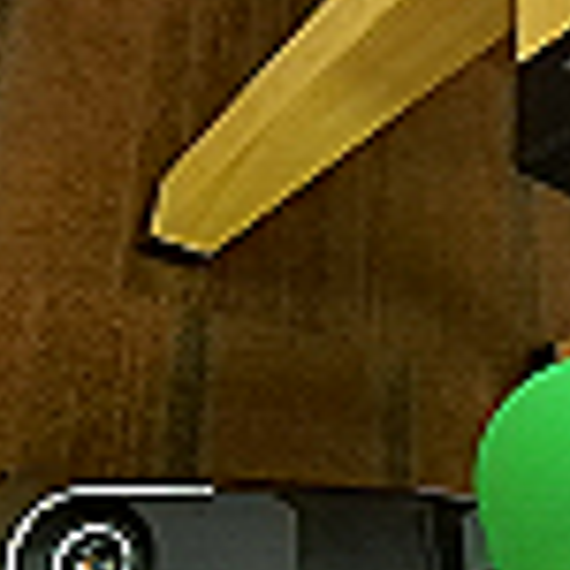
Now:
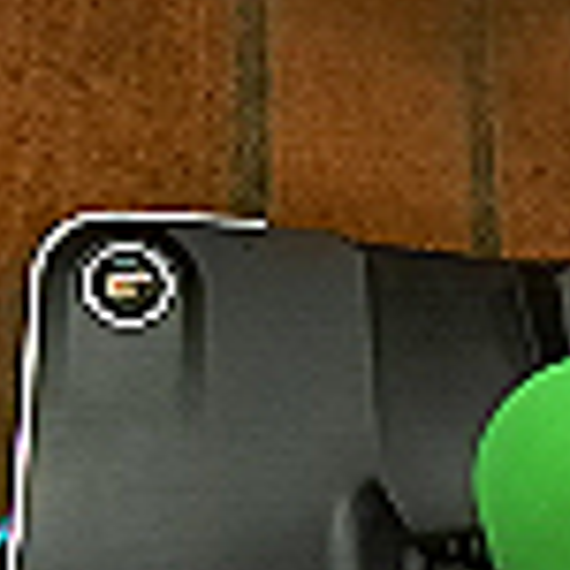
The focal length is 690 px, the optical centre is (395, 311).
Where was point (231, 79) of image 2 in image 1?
[190, 297]
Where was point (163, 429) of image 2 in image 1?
out of view
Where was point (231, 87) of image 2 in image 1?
[189, 304]
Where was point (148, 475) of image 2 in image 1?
out of view
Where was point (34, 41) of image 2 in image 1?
[11, 263]
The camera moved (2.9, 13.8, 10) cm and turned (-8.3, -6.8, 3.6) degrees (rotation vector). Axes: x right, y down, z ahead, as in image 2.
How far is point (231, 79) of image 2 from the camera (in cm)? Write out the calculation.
In image 1: (190, 297)
Lens distortion: small
With the camera's turn undone = (190, 297) rotated by (8.3, 6.8, -3.6) degrees = (271, 208)
Disparity in y = 208 - 79 = 129 px
Pixels from centre = 208 - 311 = -103 px
Depth = (focal length · move down - pixels from centre · move ahead) / disparity = (690 · 13.8 - (-103) · 10) / 129 = (9522 - (-1030)) / 129 = 10552 / 129 = 81.8 cm
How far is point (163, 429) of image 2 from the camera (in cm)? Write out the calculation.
In image 1: out of view, so can't triangulate
Estimated depth ≈ 45.3 cm
